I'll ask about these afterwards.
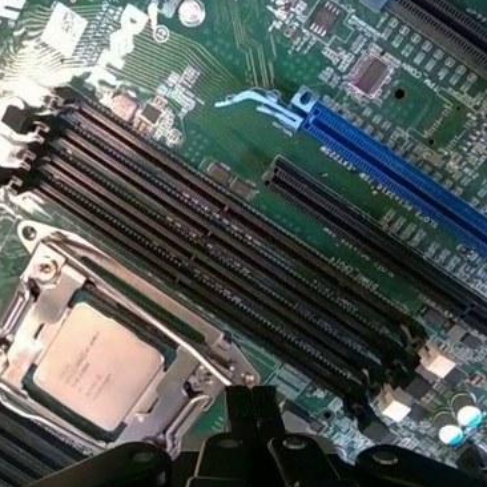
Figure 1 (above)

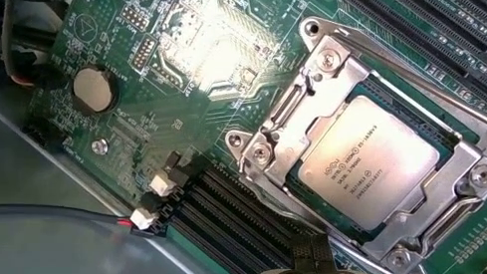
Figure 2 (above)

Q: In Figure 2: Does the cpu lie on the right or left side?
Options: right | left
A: right
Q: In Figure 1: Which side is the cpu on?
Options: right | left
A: left
